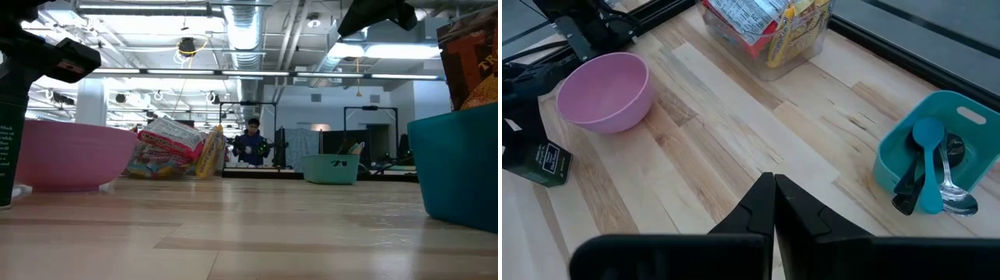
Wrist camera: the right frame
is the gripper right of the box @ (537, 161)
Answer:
yep
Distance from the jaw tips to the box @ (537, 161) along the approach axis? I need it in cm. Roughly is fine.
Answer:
about 23 centimetres
